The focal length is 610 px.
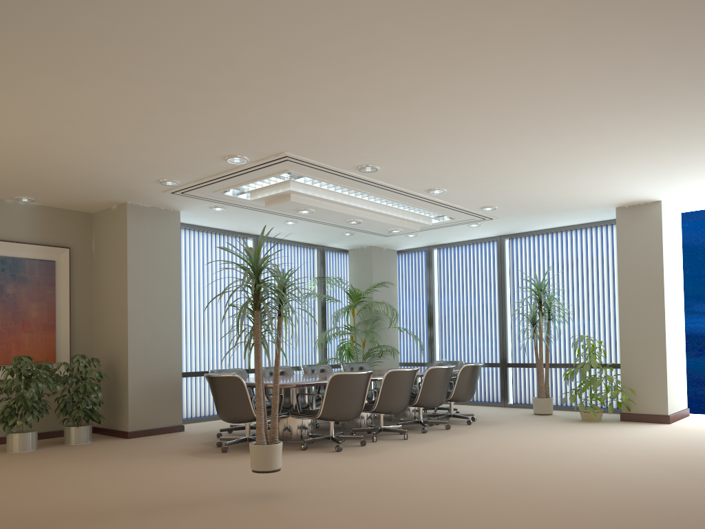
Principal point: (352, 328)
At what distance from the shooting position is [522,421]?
8783 millimetres

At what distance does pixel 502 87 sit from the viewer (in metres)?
4.53

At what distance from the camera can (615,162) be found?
21.3 ft

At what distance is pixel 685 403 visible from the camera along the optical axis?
8.94 m

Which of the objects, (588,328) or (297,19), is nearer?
(297,19)

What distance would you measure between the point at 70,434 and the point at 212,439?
1.68 metres

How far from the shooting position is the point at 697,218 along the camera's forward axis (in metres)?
31.5

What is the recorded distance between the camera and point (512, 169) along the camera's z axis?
6.69 metres

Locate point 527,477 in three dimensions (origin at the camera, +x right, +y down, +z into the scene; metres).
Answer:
(1.47, 1.25, 5.11)

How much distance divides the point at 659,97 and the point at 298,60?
9.42 feet

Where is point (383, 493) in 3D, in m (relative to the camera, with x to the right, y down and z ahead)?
(0.24, 1.26, 4.65)

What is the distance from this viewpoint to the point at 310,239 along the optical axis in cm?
1081

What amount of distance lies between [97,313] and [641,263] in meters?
7.55

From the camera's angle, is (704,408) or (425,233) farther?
(704,408)

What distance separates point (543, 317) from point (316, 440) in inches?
180

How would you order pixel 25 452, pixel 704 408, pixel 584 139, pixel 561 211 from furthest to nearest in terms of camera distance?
pixel 704 408 > pixel 561 211 > pixel 25 452 > pixel 584 139

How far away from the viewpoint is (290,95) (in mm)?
4609

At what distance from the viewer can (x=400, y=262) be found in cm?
1237

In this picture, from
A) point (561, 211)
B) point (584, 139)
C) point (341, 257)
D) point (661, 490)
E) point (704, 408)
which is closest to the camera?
point (661, 490)

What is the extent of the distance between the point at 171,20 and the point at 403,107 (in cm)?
199

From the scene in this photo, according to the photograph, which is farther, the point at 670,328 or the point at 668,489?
the point at 670,328

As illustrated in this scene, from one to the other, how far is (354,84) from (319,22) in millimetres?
883

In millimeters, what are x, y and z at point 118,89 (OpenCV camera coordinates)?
(-1715, -1755, 4455)
